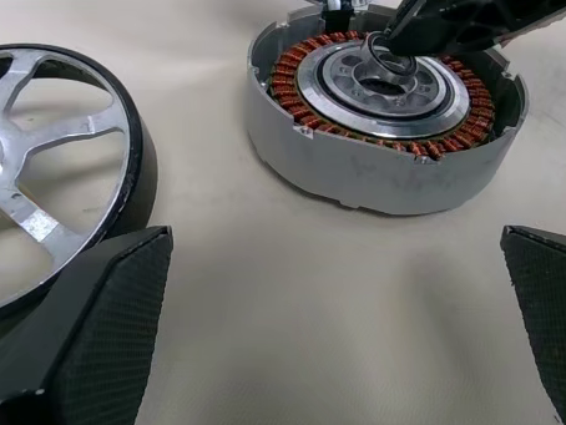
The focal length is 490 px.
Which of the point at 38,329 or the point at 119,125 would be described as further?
the point at 119,125

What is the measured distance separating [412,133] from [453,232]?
0.032 metres

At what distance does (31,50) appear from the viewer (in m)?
0.145

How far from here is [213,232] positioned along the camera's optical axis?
0.142 meters

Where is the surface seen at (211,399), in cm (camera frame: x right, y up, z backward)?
(-1.6, -4.1, -10.9)

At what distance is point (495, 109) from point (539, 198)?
3.3 cm

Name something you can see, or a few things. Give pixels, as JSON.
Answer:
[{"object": "small thin metal ring", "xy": [385, 51]}]

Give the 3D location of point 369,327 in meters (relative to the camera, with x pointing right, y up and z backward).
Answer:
(0.022, -0.029, -0.123)

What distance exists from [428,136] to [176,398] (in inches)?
3.79

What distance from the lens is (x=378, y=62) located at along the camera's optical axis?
0.161 m

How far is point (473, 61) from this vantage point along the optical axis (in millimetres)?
173

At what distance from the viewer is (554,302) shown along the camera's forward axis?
0.269 feet

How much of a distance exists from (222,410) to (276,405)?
12 millimetres

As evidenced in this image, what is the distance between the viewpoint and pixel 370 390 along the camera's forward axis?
0.112 meters

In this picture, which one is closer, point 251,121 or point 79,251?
point 79,251

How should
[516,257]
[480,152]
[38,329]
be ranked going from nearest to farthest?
[38,329], [516,257], [480,152]

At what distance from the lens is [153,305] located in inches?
3.77

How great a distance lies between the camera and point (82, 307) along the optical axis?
6.6 centimetres
